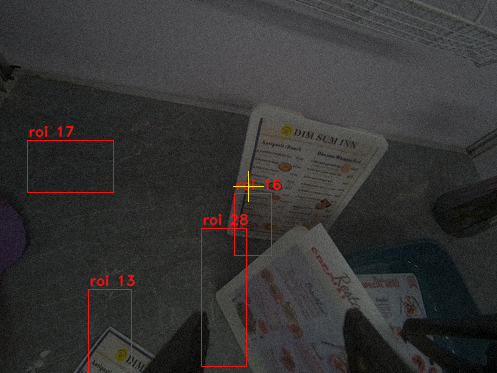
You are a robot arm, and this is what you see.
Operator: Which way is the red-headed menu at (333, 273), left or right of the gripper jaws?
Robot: right
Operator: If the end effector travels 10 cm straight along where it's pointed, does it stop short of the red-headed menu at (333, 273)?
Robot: No
